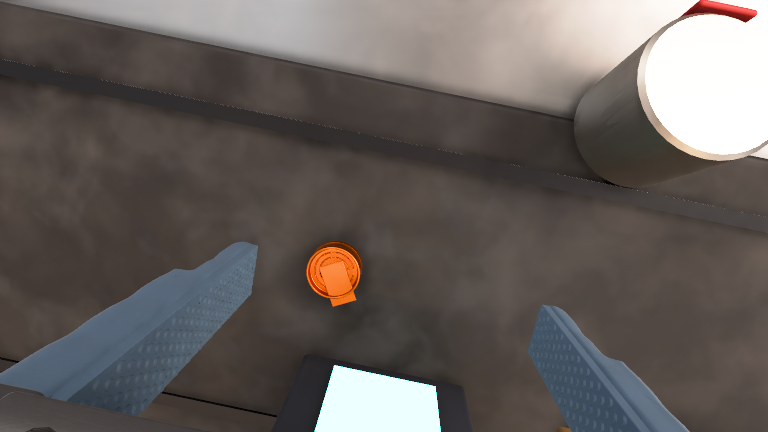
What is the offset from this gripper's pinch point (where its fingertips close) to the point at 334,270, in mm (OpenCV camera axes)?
(-32, -8, 42)

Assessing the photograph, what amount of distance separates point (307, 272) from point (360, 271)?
29 millimetres

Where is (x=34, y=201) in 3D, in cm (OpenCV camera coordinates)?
(-20.3, -0.8, 26.2)

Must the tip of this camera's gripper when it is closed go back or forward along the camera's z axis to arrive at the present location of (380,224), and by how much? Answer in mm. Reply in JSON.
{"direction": "forward", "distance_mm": 50}

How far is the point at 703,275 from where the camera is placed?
25.2cm

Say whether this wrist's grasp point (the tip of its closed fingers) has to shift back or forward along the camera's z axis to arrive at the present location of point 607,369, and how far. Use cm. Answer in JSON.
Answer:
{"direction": "back", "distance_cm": 5.8}

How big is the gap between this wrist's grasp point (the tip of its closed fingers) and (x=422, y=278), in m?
0.058

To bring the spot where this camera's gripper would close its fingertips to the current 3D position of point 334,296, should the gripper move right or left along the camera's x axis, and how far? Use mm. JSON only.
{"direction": "left", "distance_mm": 32}

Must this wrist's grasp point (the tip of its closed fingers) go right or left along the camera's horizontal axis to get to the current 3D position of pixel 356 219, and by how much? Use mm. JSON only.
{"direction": "left", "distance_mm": 20}

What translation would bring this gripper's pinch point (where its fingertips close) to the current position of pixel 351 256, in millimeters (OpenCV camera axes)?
(-22, -16, 38)

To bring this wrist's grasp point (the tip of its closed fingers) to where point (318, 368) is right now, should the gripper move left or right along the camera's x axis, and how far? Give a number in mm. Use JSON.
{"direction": "left", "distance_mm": 42}

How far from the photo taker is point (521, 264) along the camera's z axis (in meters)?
0.255

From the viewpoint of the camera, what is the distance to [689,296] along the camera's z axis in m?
0.254

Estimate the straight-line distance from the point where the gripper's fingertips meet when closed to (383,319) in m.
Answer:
0.066

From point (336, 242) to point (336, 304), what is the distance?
0.034 meters

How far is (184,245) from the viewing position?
0.862 feet

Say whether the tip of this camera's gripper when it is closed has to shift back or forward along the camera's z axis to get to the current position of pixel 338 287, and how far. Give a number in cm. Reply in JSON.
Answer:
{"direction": "forward", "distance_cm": 4.3}

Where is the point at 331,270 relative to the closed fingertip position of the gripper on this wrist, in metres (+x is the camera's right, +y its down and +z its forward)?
(-0.033, -0.008, 0.042)

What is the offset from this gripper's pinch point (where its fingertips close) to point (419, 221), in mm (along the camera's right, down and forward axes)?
(15, -35, 48)

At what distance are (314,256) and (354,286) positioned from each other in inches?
1.07
